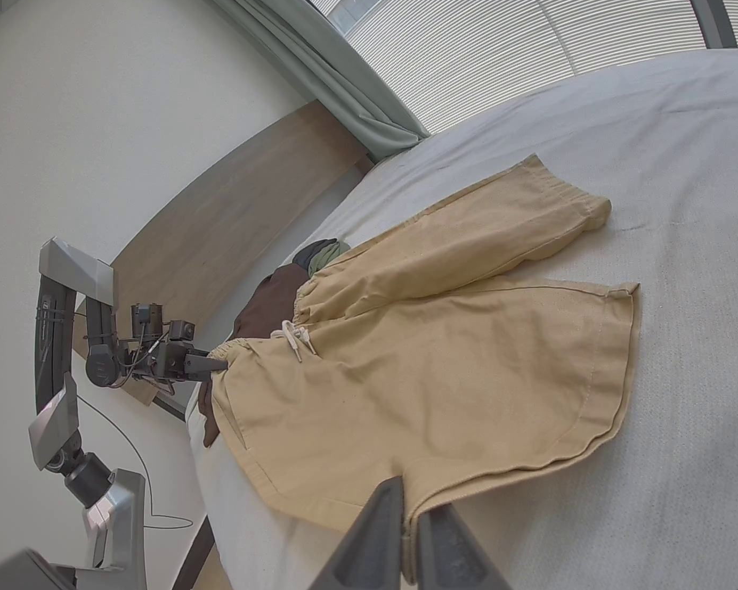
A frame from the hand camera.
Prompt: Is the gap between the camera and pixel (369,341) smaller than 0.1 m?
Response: No.

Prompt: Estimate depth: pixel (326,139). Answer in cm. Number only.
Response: 130.7

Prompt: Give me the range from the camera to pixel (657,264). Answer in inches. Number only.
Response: 5.2

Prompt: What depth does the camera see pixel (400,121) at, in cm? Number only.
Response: 120.3

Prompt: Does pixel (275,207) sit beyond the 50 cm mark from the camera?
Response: Yes.

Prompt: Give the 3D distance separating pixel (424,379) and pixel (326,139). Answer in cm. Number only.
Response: 140.9

